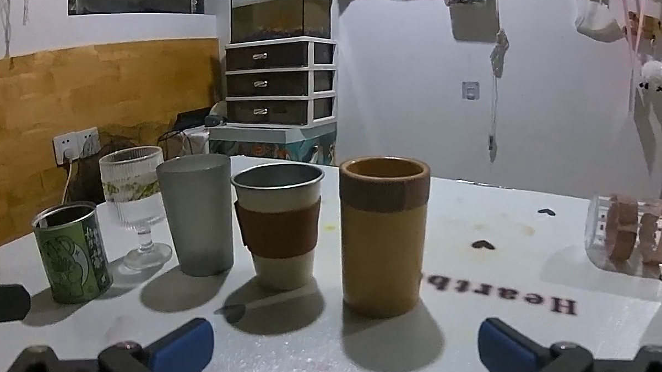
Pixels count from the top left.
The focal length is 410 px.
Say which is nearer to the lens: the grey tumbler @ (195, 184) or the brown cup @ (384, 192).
The brown cup
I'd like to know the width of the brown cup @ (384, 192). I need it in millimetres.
Roughly 65 mm
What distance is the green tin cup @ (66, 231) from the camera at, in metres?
Roughly 0.312 m
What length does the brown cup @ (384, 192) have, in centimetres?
Roughly 13.3 cm
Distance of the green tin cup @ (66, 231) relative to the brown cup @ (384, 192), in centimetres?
Roughly 28.8 cm
